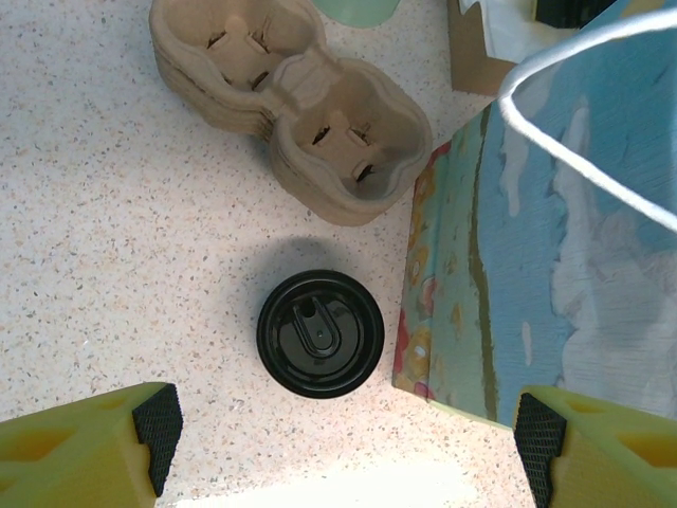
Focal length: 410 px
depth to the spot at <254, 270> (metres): 0.341
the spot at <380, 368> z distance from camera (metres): 0.356
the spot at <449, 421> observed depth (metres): 0.366
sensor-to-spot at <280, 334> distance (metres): 0.298
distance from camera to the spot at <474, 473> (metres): 0.364
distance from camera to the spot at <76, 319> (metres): 0.300
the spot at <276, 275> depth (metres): 0.345
